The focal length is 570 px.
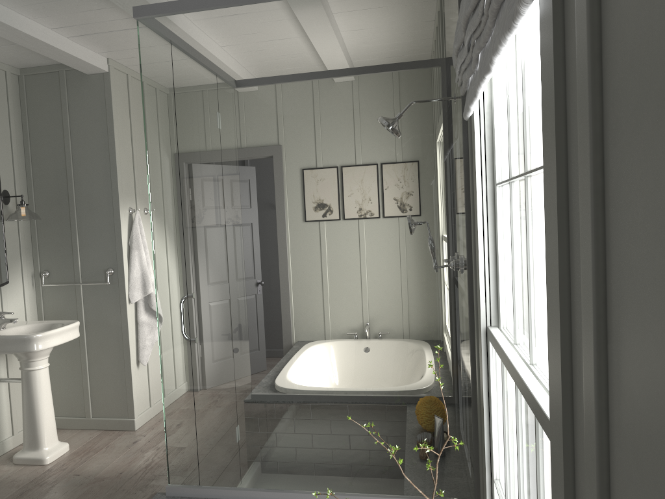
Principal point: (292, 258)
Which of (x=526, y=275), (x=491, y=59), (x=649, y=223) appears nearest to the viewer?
(x=649, y=223)

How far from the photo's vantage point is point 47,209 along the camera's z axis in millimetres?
4396

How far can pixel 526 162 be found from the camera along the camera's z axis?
4.08 feet

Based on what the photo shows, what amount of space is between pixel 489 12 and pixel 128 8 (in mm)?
2478

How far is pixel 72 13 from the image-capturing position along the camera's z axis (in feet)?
10.9

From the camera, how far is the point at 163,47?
7.10 feet

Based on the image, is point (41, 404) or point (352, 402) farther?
point (41, 404)

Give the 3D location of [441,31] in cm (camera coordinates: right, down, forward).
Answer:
(51, -77, 196)

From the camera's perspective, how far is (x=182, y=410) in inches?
88.9

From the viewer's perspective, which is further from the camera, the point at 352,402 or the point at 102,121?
the point at 102,121

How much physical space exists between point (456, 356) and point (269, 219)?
2.73 feet

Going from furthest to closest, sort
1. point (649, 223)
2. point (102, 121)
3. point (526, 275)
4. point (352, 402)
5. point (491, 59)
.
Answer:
point (102, 121) → point (352, 402) → point (526, 275) → point (491, 59) → point (649, 223)

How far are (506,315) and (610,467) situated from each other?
1.03 metres

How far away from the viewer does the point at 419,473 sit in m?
2.08

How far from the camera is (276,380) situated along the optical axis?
2.17 m

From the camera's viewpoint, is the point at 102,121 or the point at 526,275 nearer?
the point at 526,275

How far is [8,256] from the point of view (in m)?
4.17

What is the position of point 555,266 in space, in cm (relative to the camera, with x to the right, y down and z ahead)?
(36, 1, 78)

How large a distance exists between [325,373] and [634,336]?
5.37 feet

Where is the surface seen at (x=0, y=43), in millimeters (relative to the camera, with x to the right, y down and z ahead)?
(-1904, -1404, 3745)

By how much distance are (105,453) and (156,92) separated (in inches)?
109

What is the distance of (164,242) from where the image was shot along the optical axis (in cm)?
222

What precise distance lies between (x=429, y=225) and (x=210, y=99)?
0.93 metres
